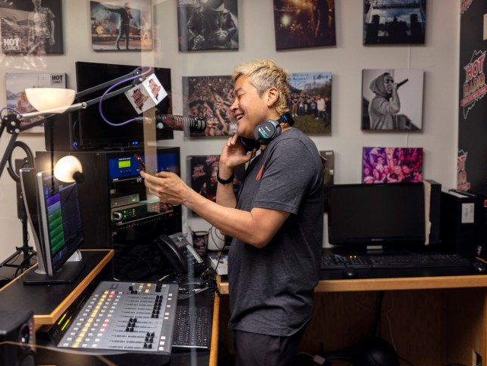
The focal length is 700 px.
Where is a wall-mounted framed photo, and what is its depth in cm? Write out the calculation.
Pixel: (311, 101)
Opposite edges: (308, 72), (315, 133)
Size in pixels = sqrt((315 - 308)^2 + (133 - 72)^2) = 61 px
Real size ≈ 25.3 cm
Distance = focal length * real size / size in pixels = 700 * 25.3 / 61 = 290.3 cm
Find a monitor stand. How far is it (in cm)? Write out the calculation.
Pixel: (58, 275)
Opposite edges: (23, 282), (85, 264)
Size in pixels = sqrt((85 - 23)^2 + (282 - 264)^2) = 65 px
Real size ≈ 18.4 cm
Distance = focal length * real size / size in pixels = 700 * 18.4 / 65 = 198.2 cm
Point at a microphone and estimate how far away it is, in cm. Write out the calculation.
Pixel: (176, 123)
Opposite edges: (134, 119), (206, 125)
Size in pixels = sqrt((206 - 134)^2 + (125 - 119)^2) = 72 px
Real size ≈ 23.8 cm
Distance = focal length * real size / size in pixels = 700 * 23.8 / 72 = 231.4 cm
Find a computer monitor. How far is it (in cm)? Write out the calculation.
Pixel: (55, 228)
Opposite edges: (49, 170), (59, 283)
Size in pixels = sqrt((59 - 49)^2 + (283 - 170)^2) = 113 px
Real size ≈ 32.0 cm
Distance = focal length * real size / size in pixels = 700 * 32.0 / 113 = 198.2 cm
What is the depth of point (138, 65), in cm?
199.0
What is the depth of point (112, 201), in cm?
240.1
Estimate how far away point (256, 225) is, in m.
1.963
